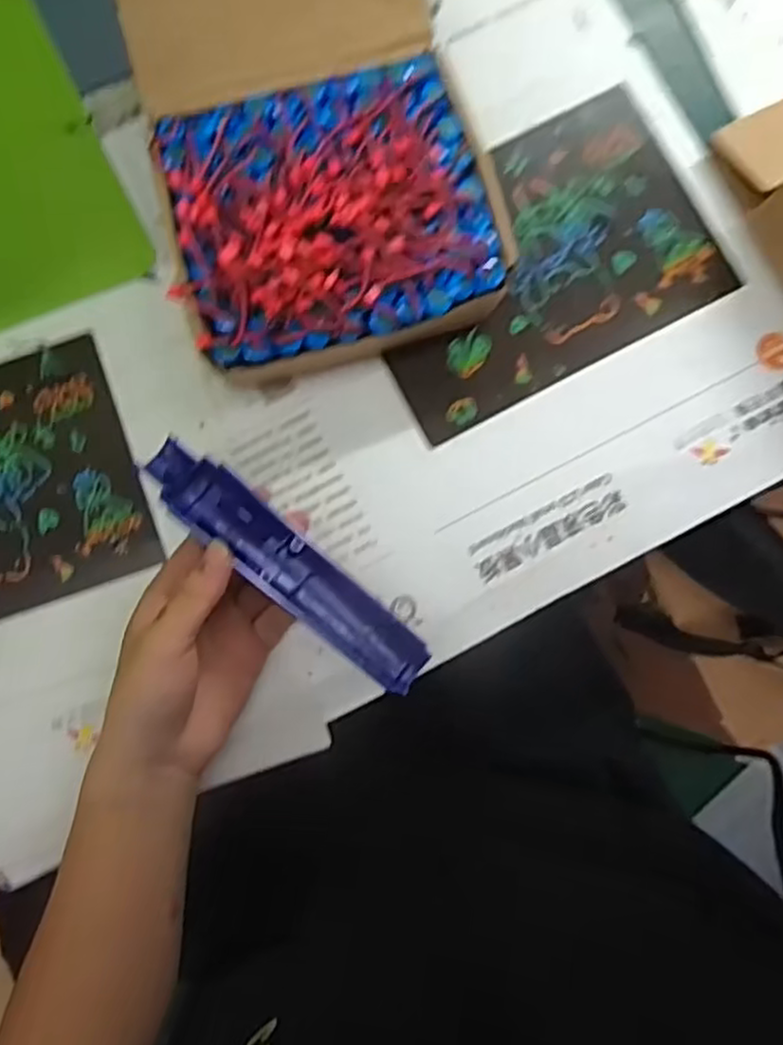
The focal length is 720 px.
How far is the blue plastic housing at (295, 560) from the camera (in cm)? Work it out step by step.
Endpoints: (155, 453), (415, 679)
Real size ≈ 17.0 cm
Apparent size = sqrt((415 - 155)^2 + (679 - 453)^2) = 344 px
Depth = focal length * real size / apparent size = 720 * 17.0 / 344 = 35.6 cm
